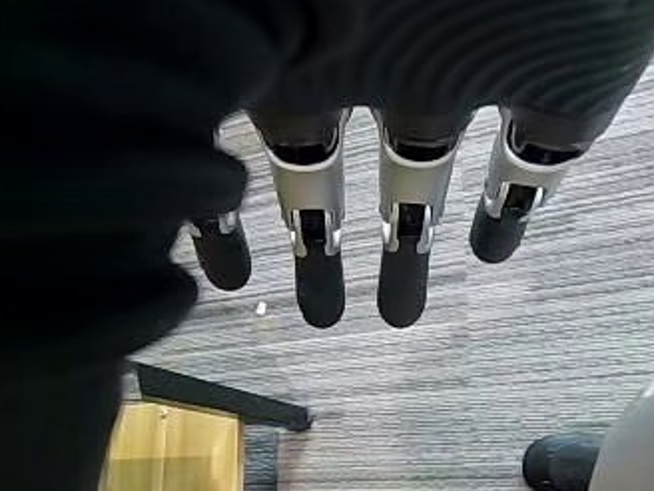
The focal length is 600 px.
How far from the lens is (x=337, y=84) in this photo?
0.07m

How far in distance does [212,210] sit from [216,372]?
2.200 feet

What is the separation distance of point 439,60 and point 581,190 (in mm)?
554

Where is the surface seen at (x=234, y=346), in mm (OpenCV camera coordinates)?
(-108, 118, 702)

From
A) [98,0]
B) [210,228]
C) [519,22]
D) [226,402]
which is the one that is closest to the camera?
[98,0]

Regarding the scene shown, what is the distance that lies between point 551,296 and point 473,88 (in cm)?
51.5

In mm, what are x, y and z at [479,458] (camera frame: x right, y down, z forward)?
(142, 197, 532)

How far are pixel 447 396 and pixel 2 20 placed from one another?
566mm

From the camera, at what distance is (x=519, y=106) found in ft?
0.29

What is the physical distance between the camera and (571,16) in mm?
66

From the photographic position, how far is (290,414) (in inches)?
23.46

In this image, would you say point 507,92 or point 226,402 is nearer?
point 507,92

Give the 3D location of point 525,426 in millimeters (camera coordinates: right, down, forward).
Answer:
(182, 164, 523)

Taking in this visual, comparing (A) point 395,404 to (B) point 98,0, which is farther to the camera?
(A) point 395,404

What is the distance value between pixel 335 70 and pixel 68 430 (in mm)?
46

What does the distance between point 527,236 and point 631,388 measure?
0.567 ft

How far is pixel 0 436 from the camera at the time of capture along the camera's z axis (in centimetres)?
4.7

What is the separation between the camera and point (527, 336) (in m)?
0.55

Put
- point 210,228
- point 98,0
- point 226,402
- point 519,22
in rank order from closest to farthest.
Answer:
point 98,0
point 519,22
point 210,228
point 226,402

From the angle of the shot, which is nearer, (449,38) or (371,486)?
(449,38)

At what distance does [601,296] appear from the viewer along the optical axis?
20.97 inches

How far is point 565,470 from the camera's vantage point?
481 mm

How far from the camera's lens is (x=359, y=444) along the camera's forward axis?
590mm
